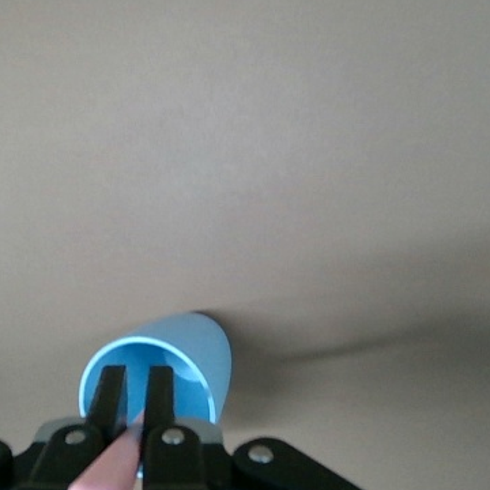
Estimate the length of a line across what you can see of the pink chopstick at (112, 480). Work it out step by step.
Real size ≈ 1.2 cm
Edges: (80, 474), (134, 484)
Size in pixels = √((134 − 80)² + (484 − 474)²) = 55 px
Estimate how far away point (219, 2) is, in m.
0.367
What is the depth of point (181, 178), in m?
0.385
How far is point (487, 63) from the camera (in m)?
0.322
